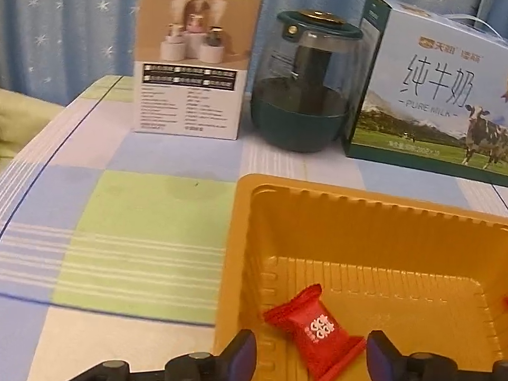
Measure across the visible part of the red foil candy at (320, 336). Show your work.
Actual span ≈ 6.3 cm
Opposite edges: (291, 300), (345, 367)
Span in pixels = sqrt((345 - 291)^2 + (367 - 300)^2) = 86 px
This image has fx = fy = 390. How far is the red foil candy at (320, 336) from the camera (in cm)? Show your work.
Distance from the camera = focal length * actual span / span in pixels = 390 * 6.3 / 86 = 28.6 cm
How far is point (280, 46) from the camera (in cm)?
40.3
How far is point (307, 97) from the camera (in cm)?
44.0
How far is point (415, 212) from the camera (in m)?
0.33
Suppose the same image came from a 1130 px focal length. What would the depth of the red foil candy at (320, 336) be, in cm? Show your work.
Distance from the camera = focal length * actual span / span in pixels = 1130 * 6.3 / 86 = 82.8 cm
